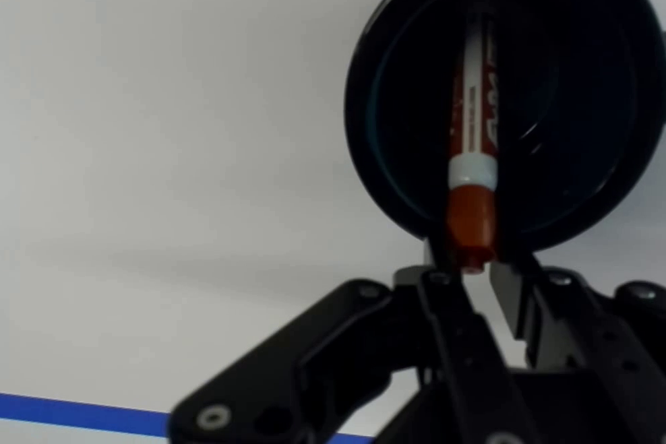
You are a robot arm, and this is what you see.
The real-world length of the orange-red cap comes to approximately 2.9 cm.
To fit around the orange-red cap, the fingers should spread 1.5 cm.
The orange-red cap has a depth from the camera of 16.3 cm.
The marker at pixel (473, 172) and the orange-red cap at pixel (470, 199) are 1.0 cm apart.
